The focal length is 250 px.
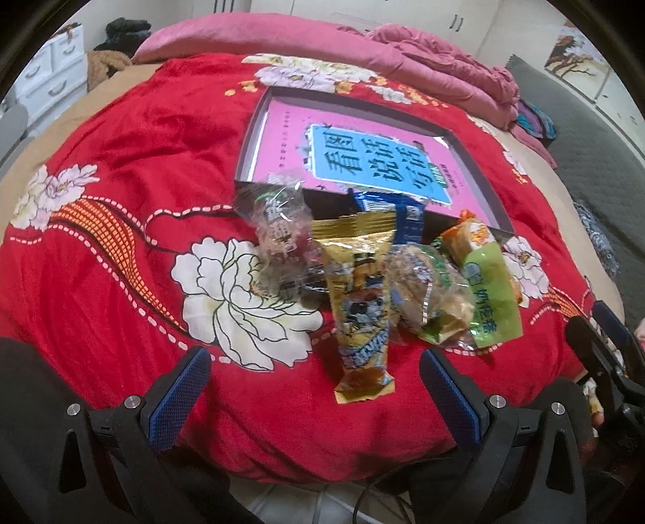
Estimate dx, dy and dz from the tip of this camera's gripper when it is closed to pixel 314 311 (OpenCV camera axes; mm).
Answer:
(-2, -12, 32)

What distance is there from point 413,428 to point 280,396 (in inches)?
3.83

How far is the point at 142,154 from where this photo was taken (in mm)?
204

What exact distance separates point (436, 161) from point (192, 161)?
0.32 m

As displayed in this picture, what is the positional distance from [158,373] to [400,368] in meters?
0.15

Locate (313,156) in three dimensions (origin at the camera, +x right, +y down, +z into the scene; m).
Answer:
(-0.005, -0.127, 0.243)

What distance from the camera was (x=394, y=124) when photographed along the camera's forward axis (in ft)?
1.06

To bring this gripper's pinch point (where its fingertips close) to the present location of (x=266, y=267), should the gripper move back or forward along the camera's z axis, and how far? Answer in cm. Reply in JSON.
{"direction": "forward", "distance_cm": 2.2}

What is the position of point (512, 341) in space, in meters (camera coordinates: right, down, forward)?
(0.188, 0.063, 0.181)

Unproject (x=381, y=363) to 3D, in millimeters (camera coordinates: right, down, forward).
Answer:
(37, 50, 134)

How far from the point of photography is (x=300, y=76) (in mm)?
344

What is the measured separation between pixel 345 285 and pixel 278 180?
0.14 meters

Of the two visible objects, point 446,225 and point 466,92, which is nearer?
point 446,225

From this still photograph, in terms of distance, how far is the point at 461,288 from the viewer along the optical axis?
0.516 ft

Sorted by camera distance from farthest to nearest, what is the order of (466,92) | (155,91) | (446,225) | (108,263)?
(466,92)
(155,91)
(446,225)
(108,263)

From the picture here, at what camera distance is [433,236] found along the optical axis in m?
0.21

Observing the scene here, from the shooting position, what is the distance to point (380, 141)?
0.29m

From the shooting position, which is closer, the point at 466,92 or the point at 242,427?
the point at 242,427

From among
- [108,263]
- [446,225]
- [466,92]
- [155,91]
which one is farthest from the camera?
[466,92]

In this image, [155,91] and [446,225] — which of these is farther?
[155,91]

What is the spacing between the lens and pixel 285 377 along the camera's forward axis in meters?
0.14

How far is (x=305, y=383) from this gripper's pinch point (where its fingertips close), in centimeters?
3.2

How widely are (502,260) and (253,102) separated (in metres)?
0.36

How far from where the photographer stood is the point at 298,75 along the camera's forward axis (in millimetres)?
345

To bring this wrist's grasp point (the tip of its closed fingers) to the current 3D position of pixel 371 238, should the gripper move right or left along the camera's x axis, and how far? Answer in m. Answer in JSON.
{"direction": "right", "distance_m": 0.026}

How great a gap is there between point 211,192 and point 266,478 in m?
0.23

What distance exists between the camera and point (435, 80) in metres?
0.53
